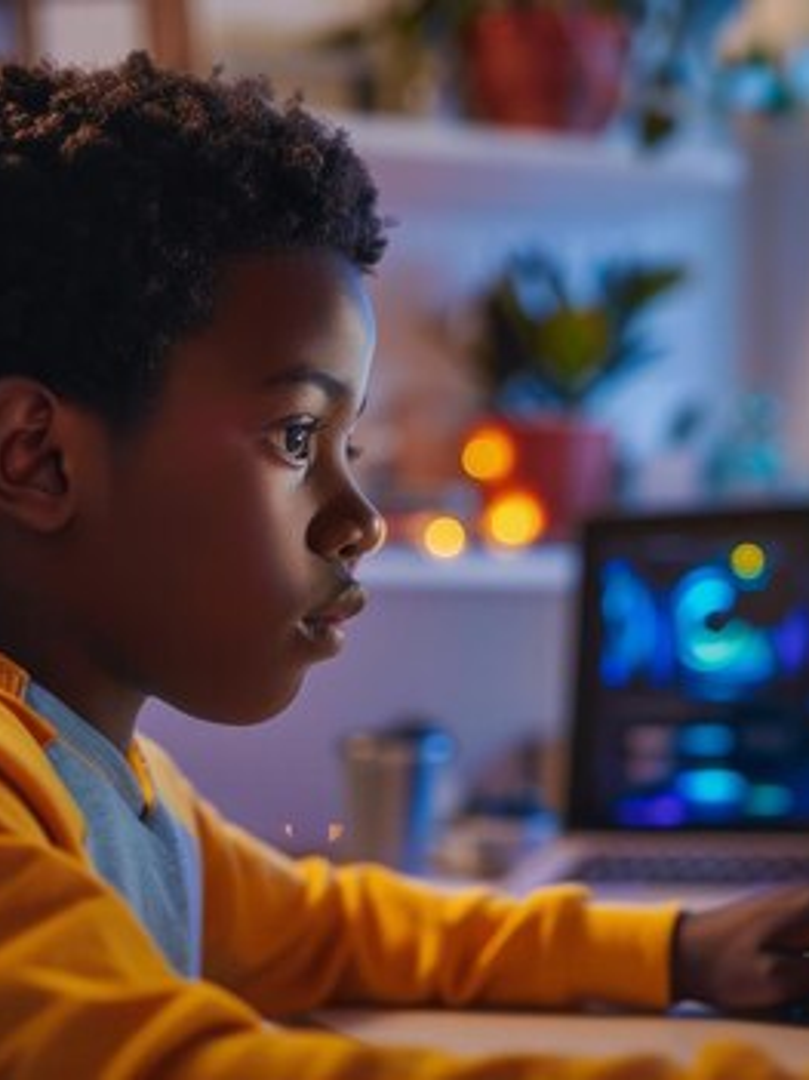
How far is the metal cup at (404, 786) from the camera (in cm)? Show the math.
Opposite edges: (406, 719), (407, 873)
Real size: about 13.2 cm
Size in pixels = sqrt((407 - 406)^2 + (873 - 719)^2) = 154 px
Focal length: about 2010 px
Depth = focal length * real size / size in pixels = 2010 * 13.2 / 154 = 172.3 cm
